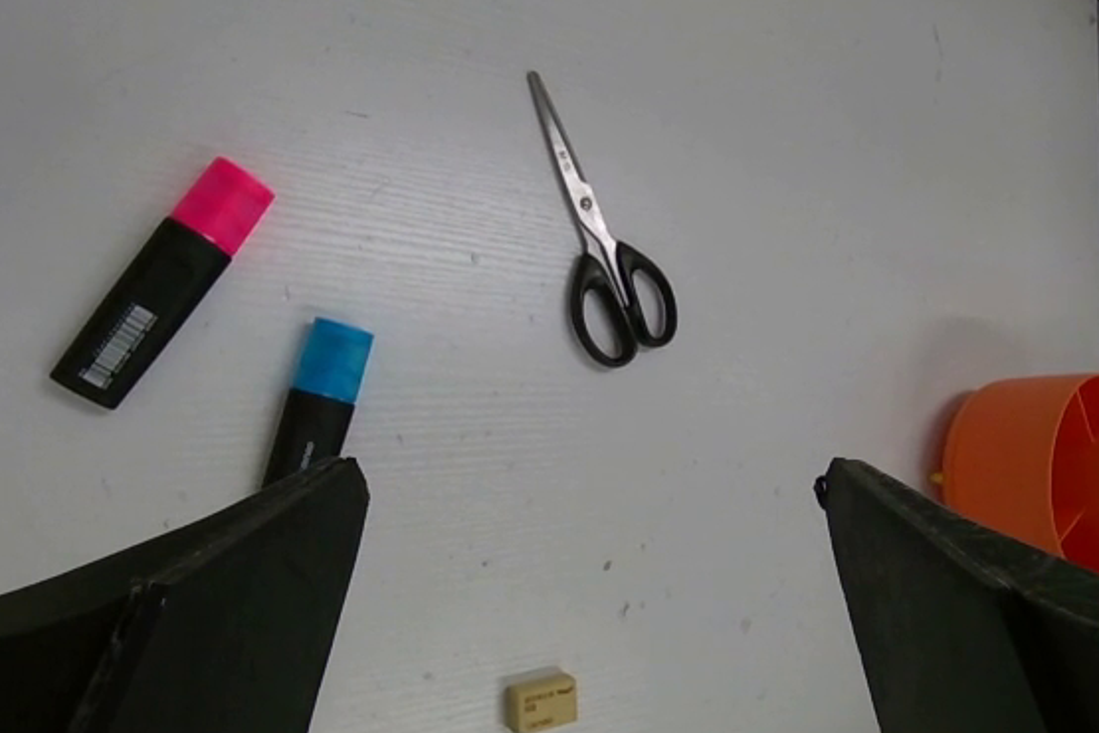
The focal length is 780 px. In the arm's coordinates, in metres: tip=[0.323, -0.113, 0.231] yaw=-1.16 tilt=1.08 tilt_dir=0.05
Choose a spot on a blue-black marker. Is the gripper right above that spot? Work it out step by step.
Blue-black marker: at (315, 417)
Spot straight below the gripper: (328, 463)
Offset right in the picture ≈ -0.009 m
Offset up in the picture ≈ 0.020 m
Picture right, in the arm's axes = (cos(yaw), sin(yaw)) = (cos(-1.16), sin(-1.16)) = (0.399, -0.917)
Picture up, in the arm's axes = (-sin(yaw), cos(yaw)) = (0.917, 0.399)
Move = offset right × picture right + offset up × picture up = -0.009 × (0.399, -0.917) + 0.020 × (0.917, 0.399) = (0.015, 0.016) m
Target = tip + move = (0.323, -0.113) + (0.015, 0.016) = (0.338, -0.097) m
Length of the move = √(0.015² + 0.016²) = 0.022 m
Lined up (within 0.02 m)? 0.022 ≥ 0.02, so no
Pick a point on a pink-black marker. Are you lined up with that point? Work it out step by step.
Pink-black marker: at (193, 244)
Spot straight below the gripper: (328, 463)
Offset right in the picture ≈ -0.056 m
Offset up in the picture ≈ 0.084 m
Picture right, in the arm's axes = (cos(yaw), sin(yaw)) = (cos(-1.16), sin(-1.16)) = (0.399, -0.917)
Picture up, in the arm's axes = (-sin(yaw), cos(yaw)) = (0.917, 0.399)
Move = offset right × picture right + offset up × picture up = -0.056 × (0.399, -0.917) + 0.084 × (0.917, 0.399) = (0.055, 0.085) m
Target = tip + move = (0.323, -0.113) + (0.055, 0.085) = (0.378, -0.028) m
Length of the move = √(0.055² + 0.085²) = 0.101 m
Lined up (within 0.02 m)? 0.101 ≥ 0.02, so no
